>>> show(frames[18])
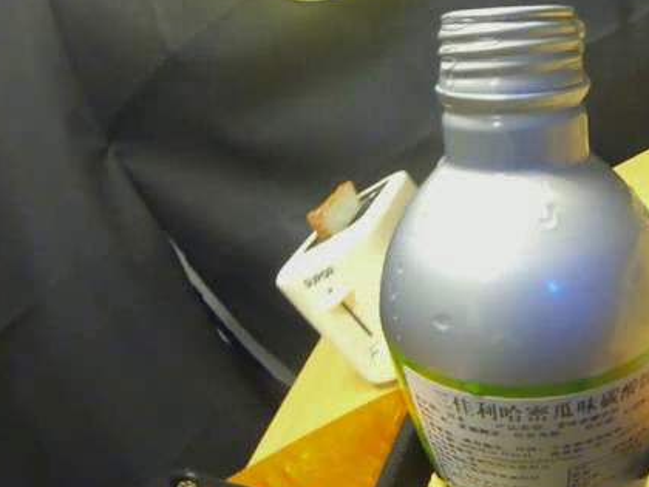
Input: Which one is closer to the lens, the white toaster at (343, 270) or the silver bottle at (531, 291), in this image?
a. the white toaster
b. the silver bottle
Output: b. the silver bottle
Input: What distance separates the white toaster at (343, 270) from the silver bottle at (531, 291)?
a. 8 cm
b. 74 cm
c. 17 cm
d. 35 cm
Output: d. 35 cm
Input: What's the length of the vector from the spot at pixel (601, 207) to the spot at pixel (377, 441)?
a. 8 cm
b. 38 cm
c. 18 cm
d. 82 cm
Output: a. 8 cm
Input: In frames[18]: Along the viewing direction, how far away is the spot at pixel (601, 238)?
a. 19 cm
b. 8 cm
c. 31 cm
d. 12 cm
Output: b. 8 cm
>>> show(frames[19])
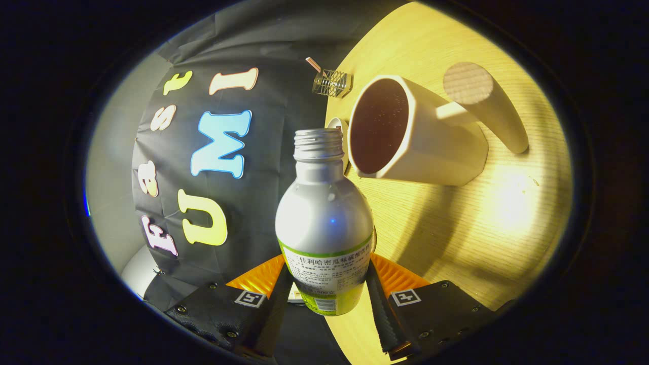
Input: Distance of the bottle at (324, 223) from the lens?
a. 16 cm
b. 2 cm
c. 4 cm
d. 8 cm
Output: d. 8 cm
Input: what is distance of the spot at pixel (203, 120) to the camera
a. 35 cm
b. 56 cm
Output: b. 56 cm
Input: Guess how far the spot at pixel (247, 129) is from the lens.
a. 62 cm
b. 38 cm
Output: a. 62 cm
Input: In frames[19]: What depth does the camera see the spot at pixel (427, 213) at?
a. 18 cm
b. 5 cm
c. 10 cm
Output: a. 18 cm
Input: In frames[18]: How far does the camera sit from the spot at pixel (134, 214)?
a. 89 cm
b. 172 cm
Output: a. 89 cm
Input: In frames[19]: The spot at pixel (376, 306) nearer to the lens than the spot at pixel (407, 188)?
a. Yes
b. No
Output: a. Yes
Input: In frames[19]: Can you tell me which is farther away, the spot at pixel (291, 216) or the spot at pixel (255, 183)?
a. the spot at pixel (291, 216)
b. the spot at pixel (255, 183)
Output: b. the spot at pixel (255, 183)
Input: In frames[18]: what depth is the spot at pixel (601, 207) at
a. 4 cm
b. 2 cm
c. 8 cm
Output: c. 8 cm
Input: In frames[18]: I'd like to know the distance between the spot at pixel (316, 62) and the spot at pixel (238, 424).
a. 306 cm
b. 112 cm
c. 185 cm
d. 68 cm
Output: d. 68 cm
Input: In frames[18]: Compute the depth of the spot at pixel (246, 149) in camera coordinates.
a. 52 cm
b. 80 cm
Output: b. 80 cm
